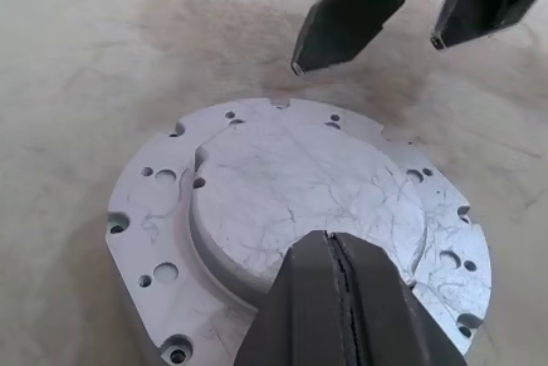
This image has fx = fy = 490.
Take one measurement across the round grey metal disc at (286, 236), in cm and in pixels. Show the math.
True size ≈ 9.2 cm
Edges: (116, 265), (468, 207)
Size in pixels = √((468 - 116)² + (265 - 207)²) = 357 px
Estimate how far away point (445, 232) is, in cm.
12.6
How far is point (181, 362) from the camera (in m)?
0.096
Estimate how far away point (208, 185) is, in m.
0.114
